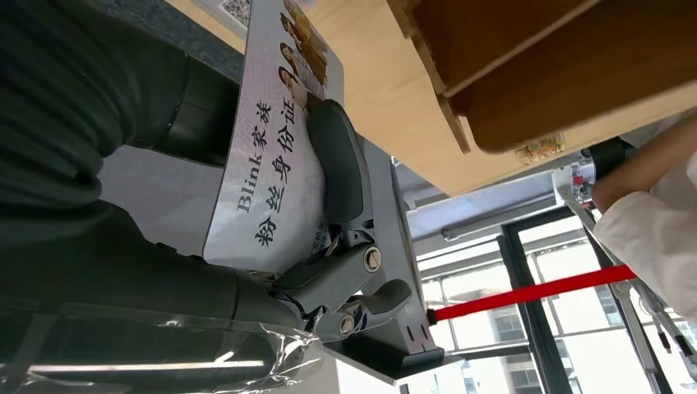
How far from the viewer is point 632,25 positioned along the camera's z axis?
131 mm

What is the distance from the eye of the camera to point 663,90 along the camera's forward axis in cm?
12.1

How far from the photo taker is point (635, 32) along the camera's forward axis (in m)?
0.13

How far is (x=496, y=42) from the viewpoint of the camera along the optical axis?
0.418 feet

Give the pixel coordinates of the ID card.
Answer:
(276, 156)

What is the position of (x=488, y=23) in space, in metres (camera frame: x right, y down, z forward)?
(0.053, -0.067, 0.131)

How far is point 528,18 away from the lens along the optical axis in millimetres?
122

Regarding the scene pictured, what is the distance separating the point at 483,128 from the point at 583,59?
0.04m

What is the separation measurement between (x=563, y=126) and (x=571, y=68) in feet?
0.08

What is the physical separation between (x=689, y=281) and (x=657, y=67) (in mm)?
646

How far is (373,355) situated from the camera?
3.299 feet

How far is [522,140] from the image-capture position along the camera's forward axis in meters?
0.15

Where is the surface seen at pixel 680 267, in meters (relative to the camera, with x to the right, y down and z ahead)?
(0.543, 0.107, 0.572)

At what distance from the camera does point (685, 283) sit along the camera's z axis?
0.57 m
